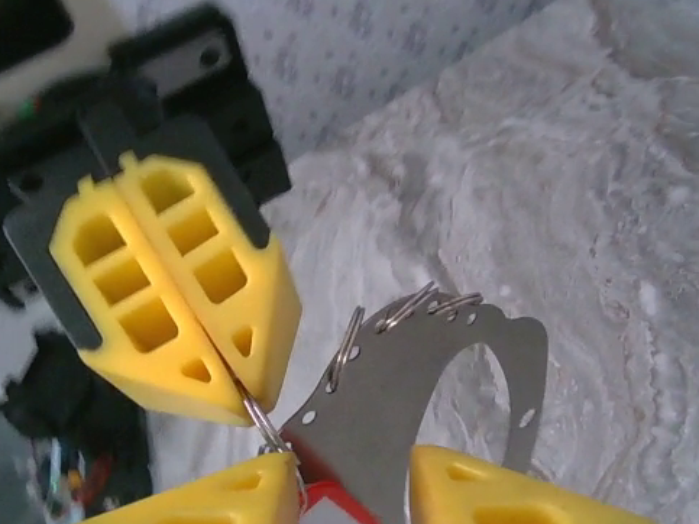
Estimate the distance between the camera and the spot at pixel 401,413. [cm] 16.7 cm
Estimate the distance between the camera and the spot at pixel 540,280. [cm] 49.5 cm
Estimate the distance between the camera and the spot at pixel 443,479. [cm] 7.9 cm
